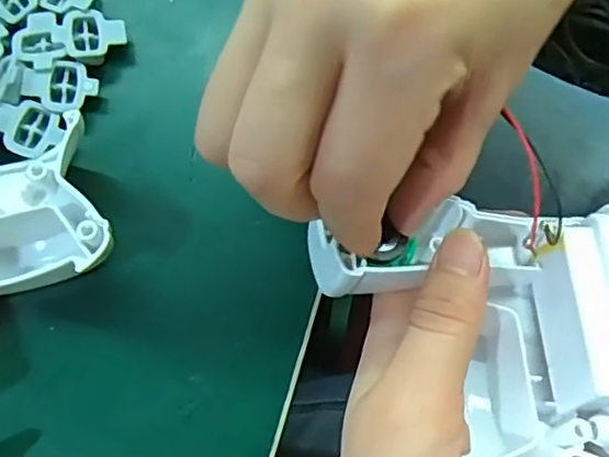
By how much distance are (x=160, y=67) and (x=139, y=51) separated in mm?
11

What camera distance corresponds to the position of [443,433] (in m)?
0.175

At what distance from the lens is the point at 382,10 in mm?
138

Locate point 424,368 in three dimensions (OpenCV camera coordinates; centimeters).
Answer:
(3.3, 3.9, 18.1)

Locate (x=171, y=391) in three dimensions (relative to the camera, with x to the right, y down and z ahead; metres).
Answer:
(-0.047, 0.058, 0.230)

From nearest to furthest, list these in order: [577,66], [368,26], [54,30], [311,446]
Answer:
1. [368,26]
2. [54,30]
3. [311,446]
4. [577,66]

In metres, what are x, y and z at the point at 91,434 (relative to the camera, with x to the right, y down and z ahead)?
(-0.074, 0.072, 0.226)

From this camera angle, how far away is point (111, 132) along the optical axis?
0.838 ft

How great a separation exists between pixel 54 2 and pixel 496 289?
0.205 m

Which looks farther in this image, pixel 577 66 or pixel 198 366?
pixel 577 66

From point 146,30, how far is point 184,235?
0.088 metres

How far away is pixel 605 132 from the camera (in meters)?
0.434

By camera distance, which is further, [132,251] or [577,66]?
[577,66]

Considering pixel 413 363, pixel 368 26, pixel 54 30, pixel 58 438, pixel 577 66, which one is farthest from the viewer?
pixel 577 66

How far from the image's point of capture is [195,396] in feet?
0.754

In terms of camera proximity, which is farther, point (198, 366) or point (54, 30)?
point (54, 30)

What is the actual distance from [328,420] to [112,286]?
221 millimetres

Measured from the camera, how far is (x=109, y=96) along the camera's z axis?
0.258 metres

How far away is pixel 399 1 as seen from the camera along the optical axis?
13.8 centimetres

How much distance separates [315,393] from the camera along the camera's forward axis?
43.3cm

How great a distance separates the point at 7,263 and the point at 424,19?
0.174 m

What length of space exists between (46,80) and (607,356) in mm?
218

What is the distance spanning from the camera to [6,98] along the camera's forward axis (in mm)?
245
